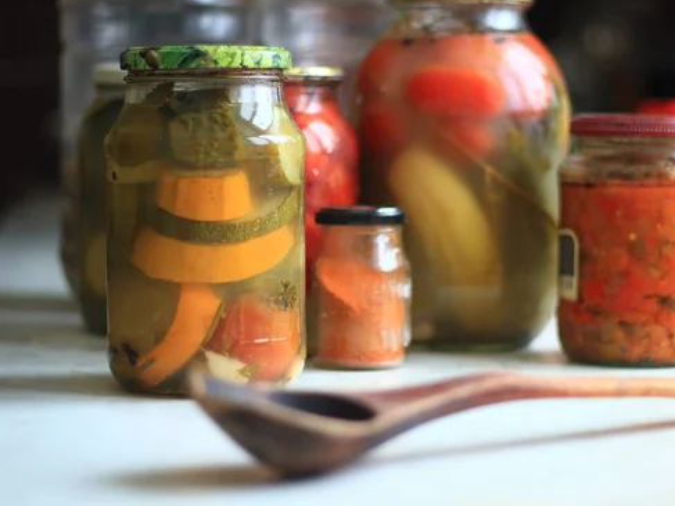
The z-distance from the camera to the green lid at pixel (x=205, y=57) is 1.00 m.
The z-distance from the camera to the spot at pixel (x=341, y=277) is 1.10 m.
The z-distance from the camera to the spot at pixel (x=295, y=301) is 1.04 m.
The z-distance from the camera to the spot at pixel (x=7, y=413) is 1.00 m.
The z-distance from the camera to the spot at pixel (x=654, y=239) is 1.10 m.
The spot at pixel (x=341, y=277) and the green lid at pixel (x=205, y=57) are 0.16 m apart.
